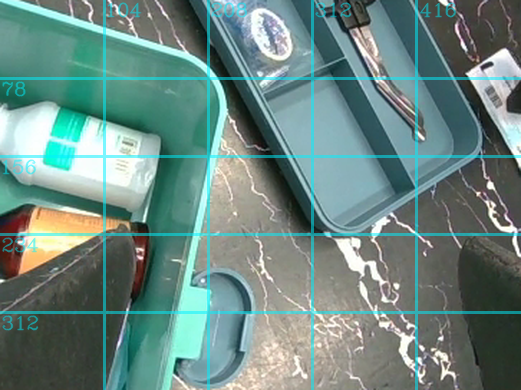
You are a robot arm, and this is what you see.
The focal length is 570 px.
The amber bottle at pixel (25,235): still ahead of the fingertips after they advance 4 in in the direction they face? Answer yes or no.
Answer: No
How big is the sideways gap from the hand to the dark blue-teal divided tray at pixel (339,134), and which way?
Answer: The left/right displacement of the dark blue-teal divided tray at pixel (339,134) relative to the tool tip is 1.1 in right.
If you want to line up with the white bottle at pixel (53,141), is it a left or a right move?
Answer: In this image, the white bottle at pixel (53,141) sits on the gripper's left.
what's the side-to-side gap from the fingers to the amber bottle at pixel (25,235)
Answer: The left-right offset of the amber bottle at pixel (25,235) with respect to the end effector is 5.1 in left.
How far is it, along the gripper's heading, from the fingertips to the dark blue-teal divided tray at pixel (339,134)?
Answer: The along-axis distance from the fingertips to the dark blue-teal divided tray at pixel (339,134) works out to 7.9 in.
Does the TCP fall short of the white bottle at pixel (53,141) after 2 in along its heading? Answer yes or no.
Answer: Yes
